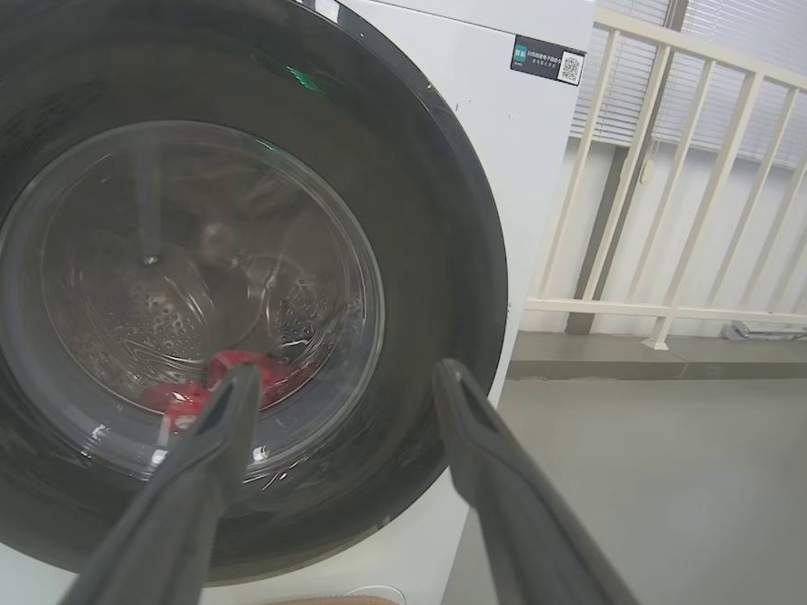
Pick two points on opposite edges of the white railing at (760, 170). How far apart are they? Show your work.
True size ~ 84.9 cm
Edge pixels: (724, 320), (785, 69)
Size in the image = sqrt((785 - 724)**2 + (320 - 69)**2) = 258 px
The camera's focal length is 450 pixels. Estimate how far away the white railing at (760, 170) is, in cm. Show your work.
Depth = focal length * true size / size in the image = 450 * 84.9 / 258 = 148.1 cm
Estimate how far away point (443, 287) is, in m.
0.35
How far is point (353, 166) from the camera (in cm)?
31.1
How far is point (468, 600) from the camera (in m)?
0.64
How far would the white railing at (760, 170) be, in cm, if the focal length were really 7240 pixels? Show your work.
Depth = focal length * true size / size in the image = 7240 * 84.9 / 258 = 2382.5 cm
